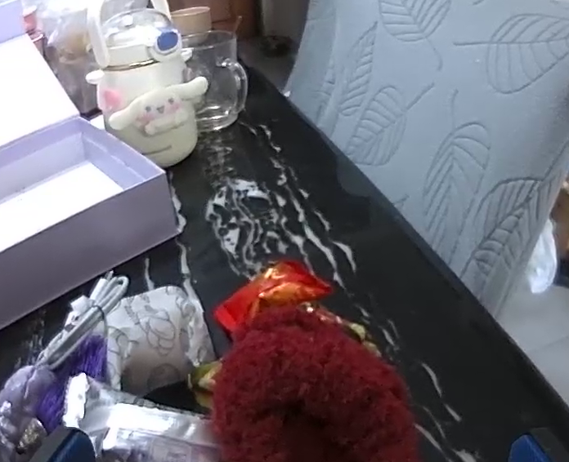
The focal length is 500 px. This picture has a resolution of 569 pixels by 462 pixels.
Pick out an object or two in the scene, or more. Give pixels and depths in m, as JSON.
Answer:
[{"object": "fluffy dark red scrunchie", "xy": [314, 428], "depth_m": 0.196}]

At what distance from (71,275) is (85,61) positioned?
1.372ft

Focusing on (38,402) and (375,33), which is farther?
(375,33)

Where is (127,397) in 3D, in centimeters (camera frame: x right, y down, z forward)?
(-7.2, 7.5, 21.3)

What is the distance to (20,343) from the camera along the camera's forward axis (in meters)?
0.322

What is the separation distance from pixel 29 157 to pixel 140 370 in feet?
1.199

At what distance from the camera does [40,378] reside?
22.9 cm

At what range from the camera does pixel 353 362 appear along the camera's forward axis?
194 millimetres

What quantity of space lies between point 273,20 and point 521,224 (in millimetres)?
3856

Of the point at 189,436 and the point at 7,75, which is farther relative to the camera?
the point at 7,75

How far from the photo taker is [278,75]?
320.6 cm

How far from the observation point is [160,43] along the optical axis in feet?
1.447

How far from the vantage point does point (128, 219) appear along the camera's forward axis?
1.244 feet

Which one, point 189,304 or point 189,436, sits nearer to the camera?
point 189,436

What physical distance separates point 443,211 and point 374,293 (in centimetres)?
18.1

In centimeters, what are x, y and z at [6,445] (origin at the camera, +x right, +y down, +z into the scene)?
(-13.9, 10.2, 20.5)

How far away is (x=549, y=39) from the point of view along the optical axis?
37.0 centimetres

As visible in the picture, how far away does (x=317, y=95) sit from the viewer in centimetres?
72.8
